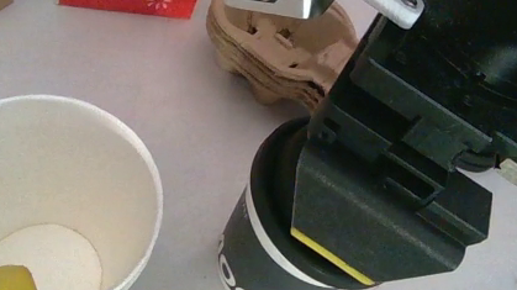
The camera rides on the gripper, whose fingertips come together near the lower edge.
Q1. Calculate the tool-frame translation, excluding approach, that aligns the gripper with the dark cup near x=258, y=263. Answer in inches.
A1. Left by 0.3 in / down by 4.0 in.

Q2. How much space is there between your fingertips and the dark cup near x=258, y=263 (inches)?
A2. About 6.0 in.

